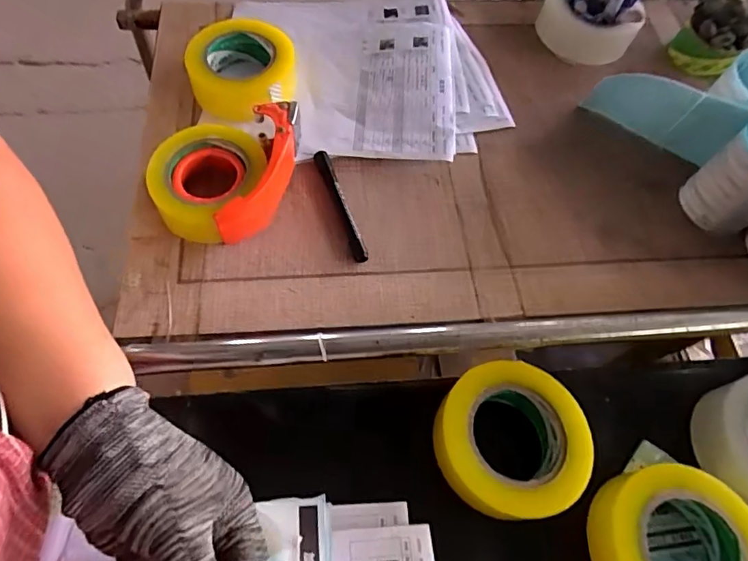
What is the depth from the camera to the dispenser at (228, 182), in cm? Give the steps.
Opposite edges: (144, 172), (293, 171)
Physical size across the line of sight: about 15.6 cm
Size in the image = sqrt((293 - 144)^2 + (172 - 171)^2) = 149 px
Focal length: about 520 px
Depth = focal length * physical size / size in the image = 520 * 15.6 / 149 = 54.4 cm
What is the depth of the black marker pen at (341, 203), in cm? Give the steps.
Opposite edges: (318, 151), (363, 262)
Physical size across the line of sight: about 12.6 cm
Size in the image = sqrt((363 - 318)^2 + (262 - 151)^2) = 120 px
Depth = focal length * physical size / size in the image = 520 * 12.6 / 120 = 54.6 cm
